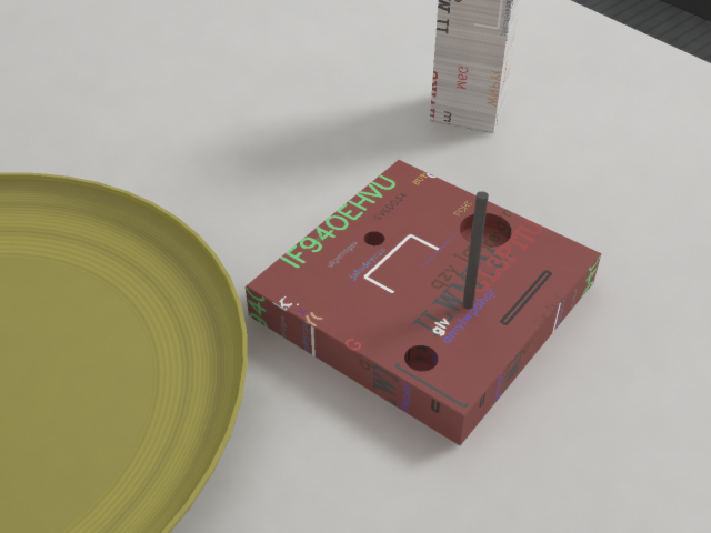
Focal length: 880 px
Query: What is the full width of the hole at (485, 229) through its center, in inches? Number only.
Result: 1
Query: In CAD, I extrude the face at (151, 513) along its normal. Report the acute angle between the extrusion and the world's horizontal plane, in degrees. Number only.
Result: 69
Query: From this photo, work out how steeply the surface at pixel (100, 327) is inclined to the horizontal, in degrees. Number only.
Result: 0
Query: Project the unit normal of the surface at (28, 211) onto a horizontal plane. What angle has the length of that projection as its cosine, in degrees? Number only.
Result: 69
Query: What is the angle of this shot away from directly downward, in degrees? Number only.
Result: 46
